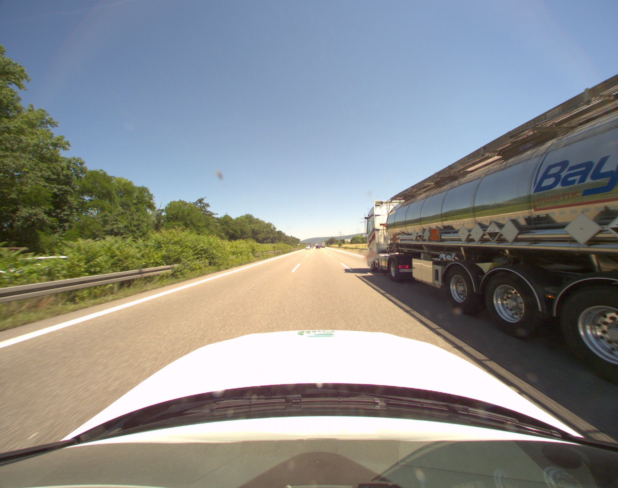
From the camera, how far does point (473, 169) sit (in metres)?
6.24

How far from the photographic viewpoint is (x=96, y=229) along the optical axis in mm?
31675

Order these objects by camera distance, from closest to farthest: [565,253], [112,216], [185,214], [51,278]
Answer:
[565,253] → [51,278] → [112,216] → [185,214]

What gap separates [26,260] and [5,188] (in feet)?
96.8

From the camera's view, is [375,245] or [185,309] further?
[375,245]

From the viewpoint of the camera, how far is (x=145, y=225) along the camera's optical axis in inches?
1623

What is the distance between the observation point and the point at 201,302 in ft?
20.9

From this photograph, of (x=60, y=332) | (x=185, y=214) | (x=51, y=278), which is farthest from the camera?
(x=185, y=214)

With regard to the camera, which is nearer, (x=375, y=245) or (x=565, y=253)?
(x=565, y=253)

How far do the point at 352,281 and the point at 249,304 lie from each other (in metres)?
4.83

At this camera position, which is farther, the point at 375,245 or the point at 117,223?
the point at 117,223

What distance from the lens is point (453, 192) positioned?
224 inches

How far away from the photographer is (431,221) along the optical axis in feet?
21.7

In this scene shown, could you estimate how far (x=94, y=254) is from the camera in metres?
7.43

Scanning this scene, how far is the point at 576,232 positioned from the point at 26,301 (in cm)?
1066

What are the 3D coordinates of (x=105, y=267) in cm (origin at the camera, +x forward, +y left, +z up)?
(772, 695, -84)

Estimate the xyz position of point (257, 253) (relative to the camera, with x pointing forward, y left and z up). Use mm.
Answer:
(24411, 5936, -1181)

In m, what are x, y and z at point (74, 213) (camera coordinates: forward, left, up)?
(31.91, 32.95, 3.96)

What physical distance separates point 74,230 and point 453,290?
4575 centimetres

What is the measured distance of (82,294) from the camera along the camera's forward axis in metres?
6.67

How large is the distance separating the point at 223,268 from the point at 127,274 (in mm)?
6911

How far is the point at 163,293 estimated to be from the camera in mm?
7724

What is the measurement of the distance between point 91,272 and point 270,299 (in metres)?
5.76
